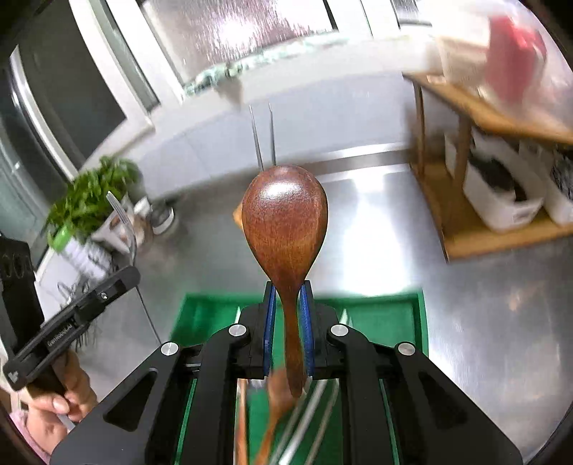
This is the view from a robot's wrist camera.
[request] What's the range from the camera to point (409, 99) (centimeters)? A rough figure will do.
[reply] 29 centimeters or so.
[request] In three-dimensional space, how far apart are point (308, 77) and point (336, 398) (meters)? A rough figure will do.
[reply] Roughly 0.45 meters.
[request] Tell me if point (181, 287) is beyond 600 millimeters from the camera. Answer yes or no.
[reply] no
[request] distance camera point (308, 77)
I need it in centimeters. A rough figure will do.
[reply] 30 centimeters or so.
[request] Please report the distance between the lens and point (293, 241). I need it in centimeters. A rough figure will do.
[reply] 10 centimeters or so.
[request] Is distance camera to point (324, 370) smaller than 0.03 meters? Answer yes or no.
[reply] no
